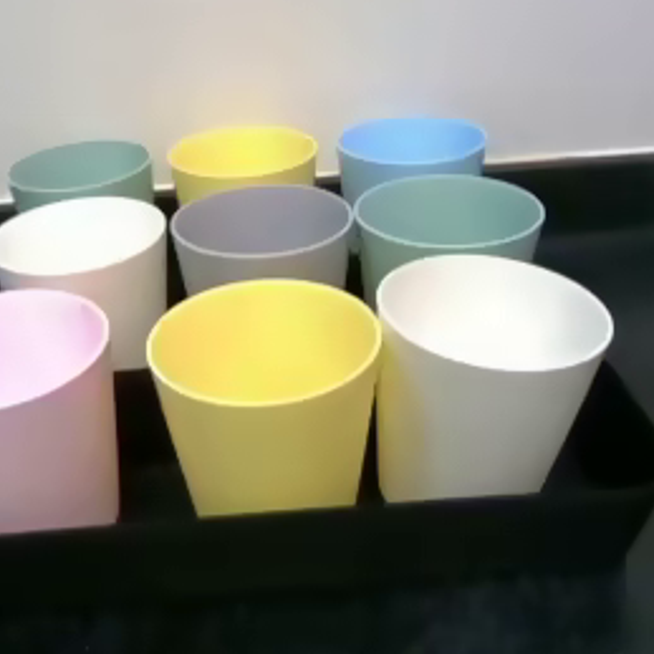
In reality, the yellow cup located at <266, 347> is 6.1 centimeters wide.
The white cup located at <496, 329> is at a depth of 28.1 centimeters.
The estimated depth of the yellow cup located at <266, 347> from the camera is 28.6 centimeters.
The black tray located at <170, 556> and the yellow cup located at <266, 347> sit about 7.8 centimeters from each other.
